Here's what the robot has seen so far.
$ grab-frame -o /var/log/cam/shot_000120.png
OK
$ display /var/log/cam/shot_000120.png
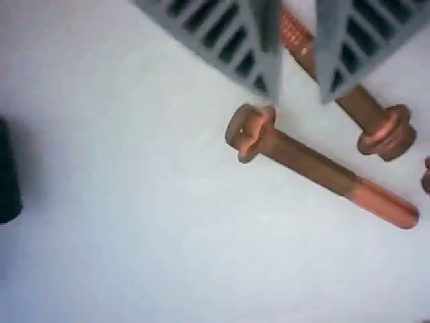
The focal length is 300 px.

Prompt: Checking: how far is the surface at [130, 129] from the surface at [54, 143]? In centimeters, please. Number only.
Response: 6.1

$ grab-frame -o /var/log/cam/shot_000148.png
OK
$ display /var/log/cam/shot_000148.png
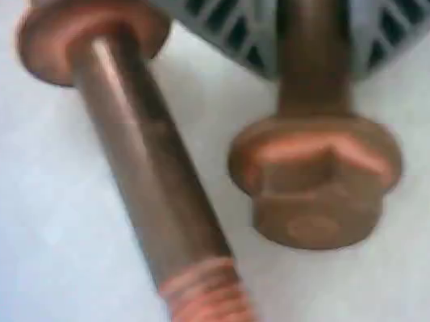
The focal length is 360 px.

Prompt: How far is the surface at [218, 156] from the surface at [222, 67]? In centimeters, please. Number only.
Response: 3.4

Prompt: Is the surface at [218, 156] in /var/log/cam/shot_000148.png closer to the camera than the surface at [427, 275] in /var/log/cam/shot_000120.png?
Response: yes

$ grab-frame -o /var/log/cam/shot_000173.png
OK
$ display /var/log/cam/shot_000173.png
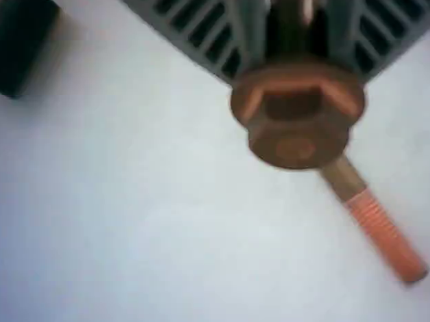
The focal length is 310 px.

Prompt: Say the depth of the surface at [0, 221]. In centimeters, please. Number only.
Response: 22.4

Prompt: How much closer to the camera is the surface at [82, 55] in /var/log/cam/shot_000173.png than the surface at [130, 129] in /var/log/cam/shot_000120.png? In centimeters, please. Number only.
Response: 3.5

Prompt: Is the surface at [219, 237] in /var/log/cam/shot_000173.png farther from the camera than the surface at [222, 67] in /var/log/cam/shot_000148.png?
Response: yes

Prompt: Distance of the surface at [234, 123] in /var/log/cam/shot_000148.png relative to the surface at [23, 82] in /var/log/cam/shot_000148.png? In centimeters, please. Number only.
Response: 7.9

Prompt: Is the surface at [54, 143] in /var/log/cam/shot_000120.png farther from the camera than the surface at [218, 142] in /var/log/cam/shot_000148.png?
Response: yes

